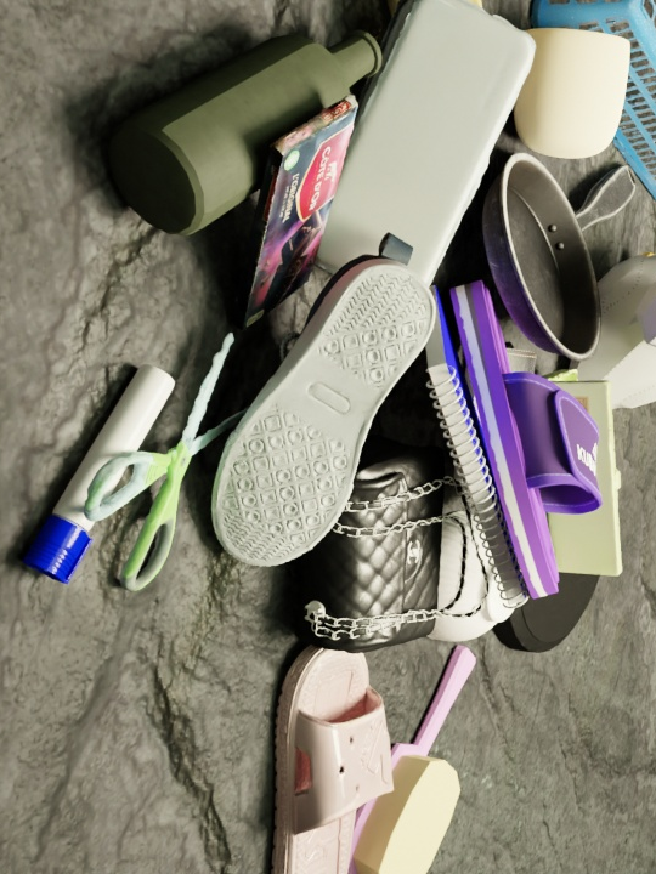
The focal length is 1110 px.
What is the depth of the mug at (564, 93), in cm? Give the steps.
Opposite edges: (571, 28), (571, 159)
Physical size across the view ≈ 11.4 cm
Size in pixels = 159 − 28 = 131 px
Distance = focal length × physical size / size in pixels = 1110 × 11.4 / 131 = 96.6 cm
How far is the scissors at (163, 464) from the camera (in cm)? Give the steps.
Opposite edges: (231, 333), (129, 590)
Physical size across the view ≈ 16.9 cm
Size in pixels = √((231 − 129)² + (590 − 333)²) = 277 px
Distance = focal length × physical size / size in pixels = 1110 × 16.9 / 277 = 67.7 cm
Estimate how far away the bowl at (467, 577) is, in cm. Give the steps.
Opposite edges: (461, 509), (461, 643)
Physical size across the view ≈ 12.0 cm
Size in pixels = 643 − 509 = 134 px
Distance = focal length × physical size / size in pixels = 1110 × 12.0 / 134 = 99.4 cm
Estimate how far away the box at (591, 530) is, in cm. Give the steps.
Opposite edges: (581, 381), (586, 575)
Physical size across the view ≈ 18.4 cm
Size in pixels = √((586 − 581)² + (575 − 381)²) = 194 px
Distance = focal length × physical size / size in pixels = 1110 × 18.4 / 194 = 105.3 cm
